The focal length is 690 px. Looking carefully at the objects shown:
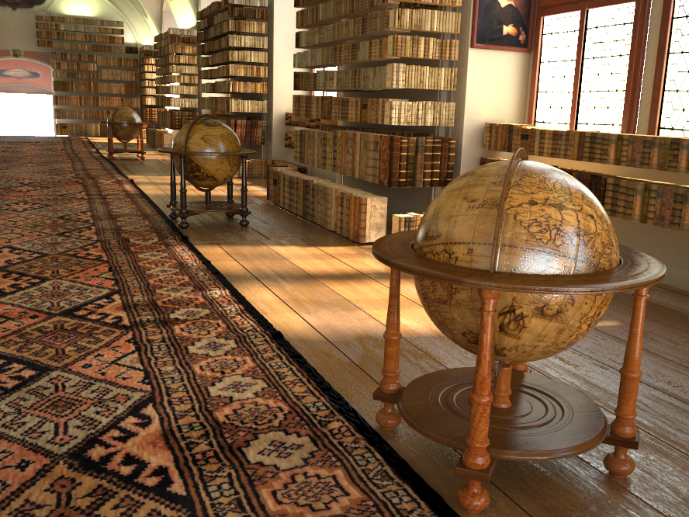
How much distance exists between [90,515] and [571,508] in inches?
75.7

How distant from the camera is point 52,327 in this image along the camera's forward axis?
4.84m

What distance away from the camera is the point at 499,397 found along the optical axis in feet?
10.6

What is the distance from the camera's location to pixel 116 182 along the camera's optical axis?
13.2m

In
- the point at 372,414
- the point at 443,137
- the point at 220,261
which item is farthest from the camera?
the point at 443,137

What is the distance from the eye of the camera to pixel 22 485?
2.85 meters

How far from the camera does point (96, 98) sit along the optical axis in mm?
29567

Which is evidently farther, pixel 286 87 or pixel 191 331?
pixel 286 87

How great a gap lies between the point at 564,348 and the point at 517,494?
2.15 feet

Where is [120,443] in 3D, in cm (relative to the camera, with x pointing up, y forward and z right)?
(-86, 323, -104)

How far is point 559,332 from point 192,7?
2168cm

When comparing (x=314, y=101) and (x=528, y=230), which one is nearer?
(x=528, y=230)

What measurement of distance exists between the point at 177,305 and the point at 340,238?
134 inches

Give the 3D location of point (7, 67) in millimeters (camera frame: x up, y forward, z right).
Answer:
(8095, 29612, -14321)

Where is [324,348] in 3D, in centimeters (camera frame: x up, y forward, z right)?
(-60, 464, -13)

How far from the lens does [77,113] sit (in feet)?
96.5

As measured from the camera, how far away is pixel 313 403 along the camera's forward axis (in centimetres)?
371

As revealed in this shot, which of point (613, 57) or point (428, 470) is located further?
point (613, 57)

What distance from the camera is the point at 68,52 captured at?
2955 cm

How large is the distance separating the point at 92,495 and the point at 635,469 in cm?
240

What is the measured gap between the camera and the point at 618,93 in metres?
7.11

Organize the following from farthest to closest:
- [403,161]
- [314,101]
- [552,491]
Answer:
[314,101] → [403,161] → [552,491]

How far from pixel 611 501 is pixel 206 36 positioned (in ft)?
52.1
